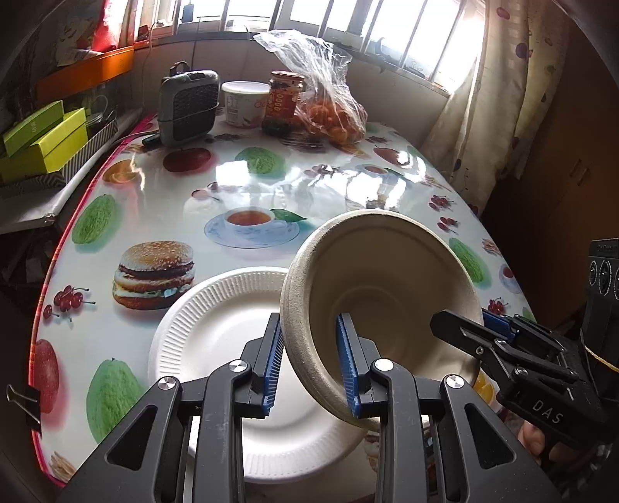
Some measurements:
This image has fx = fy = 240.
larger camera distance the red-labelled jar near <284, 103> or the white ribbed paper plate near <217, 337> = The red-labelled jar.
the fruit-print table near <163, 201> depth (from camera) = 26.2cm.
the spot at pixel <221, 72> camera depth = 48.5cm.
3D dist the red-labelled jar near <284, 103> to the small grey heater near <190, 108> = 17.7cm.
